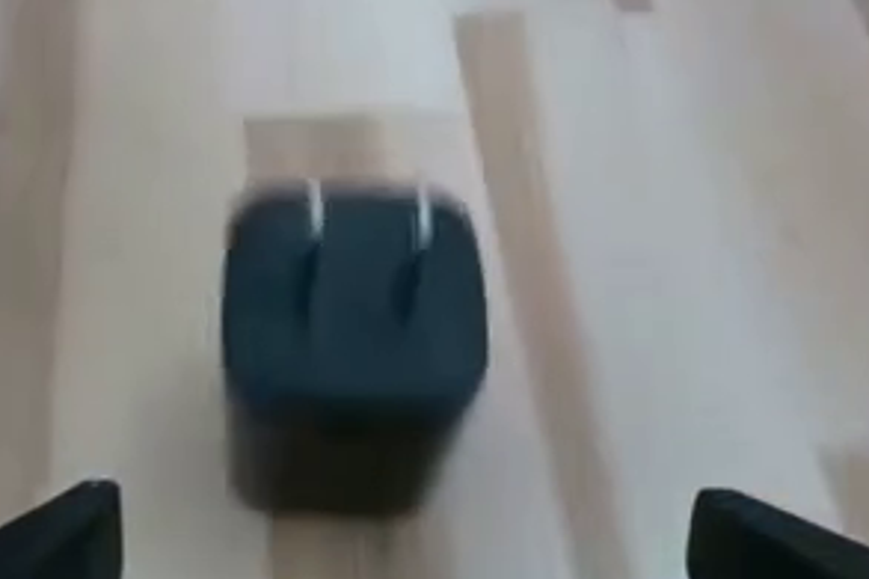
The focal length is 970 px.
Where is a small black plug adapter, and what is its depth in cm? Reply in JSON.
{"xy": [351, 339], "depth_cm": 11.3}
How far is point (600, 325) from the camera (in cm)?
16.2
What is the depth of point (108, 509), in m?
0.101
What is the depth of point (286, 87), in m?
0.184
